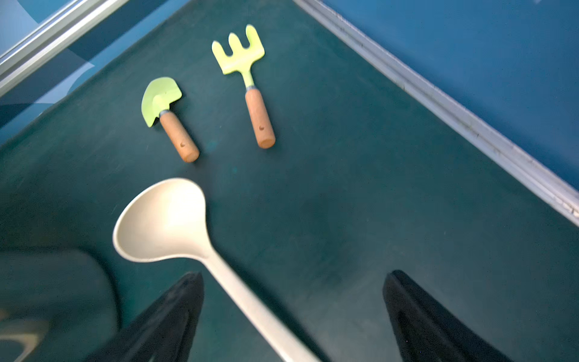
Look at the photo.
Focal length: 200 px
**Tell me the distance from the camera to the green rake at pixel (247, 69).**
32 cm

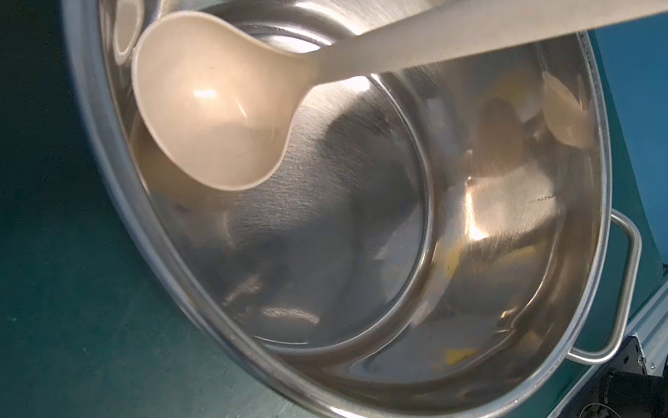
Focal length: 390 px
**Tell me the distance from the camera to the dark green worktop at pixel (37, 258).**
24 cm

